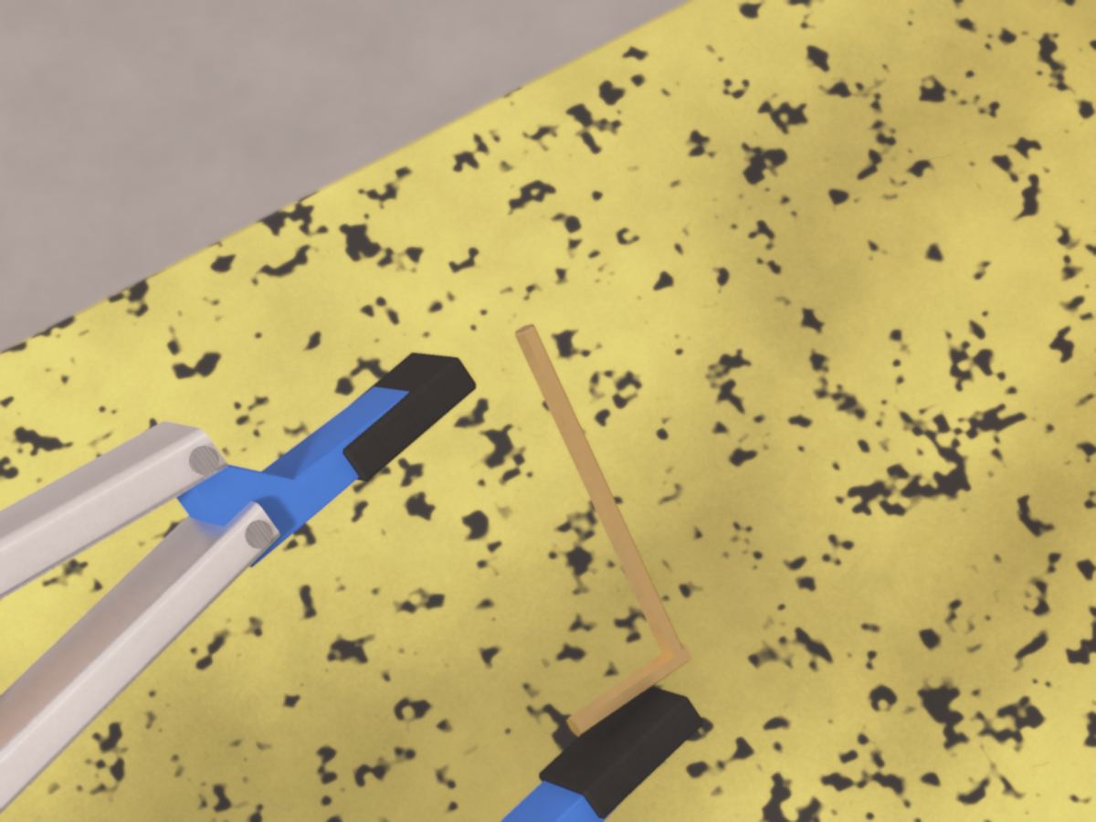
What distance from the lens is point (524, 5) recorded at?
181.1 cm

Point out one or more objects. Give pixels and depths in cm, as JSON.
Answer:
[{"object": "hex key", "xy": [617, 539], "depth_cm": 48.1}]

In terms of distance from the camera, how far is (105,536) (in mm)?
429

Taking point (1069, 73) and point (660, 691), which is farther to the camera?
point (1069, 73)

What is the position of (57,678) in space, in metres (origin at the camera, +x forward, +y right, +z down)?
(0.431, -0.076, 0.042)

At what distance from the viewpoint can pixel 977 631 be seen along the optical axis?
29.01 inches

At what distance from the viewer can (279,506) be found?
44.4cm

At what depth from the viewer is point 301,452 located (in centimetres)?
45.5

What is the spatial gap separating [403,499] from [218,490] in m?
0.31

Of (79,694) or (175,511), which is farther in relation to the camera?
(175,511)

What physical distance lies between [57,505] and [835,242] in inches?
15.77

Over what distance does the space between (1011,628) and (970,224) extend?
0.407 ft

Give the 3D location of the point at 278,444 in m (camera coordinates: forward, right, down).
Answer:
(0.760, -0.074, 0.009)

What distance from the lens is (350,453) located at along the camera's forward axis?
17.61 inches

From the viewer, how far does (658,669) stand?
486 millimetres

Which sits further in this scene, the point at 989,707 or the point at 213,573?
the point at 989,707

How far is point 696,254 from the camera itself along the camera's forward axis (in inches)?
30.98

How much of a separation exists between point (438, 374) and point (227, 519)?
0.04 metres
